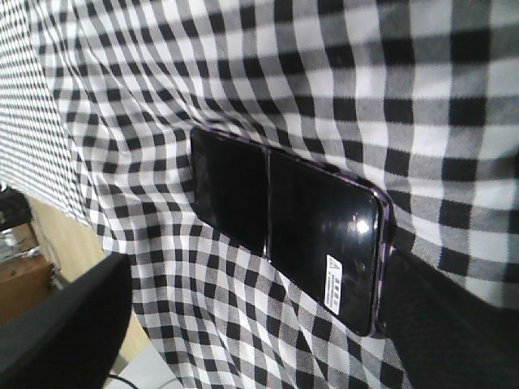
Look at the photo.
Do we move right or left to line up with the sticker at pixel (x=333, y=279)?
Right
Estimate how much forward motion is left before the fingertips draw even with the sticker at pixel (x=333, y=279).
74 millimetres
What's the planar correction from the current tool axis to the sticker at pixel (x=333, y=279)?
Right by 39 millimetres, down by 49 millimetres
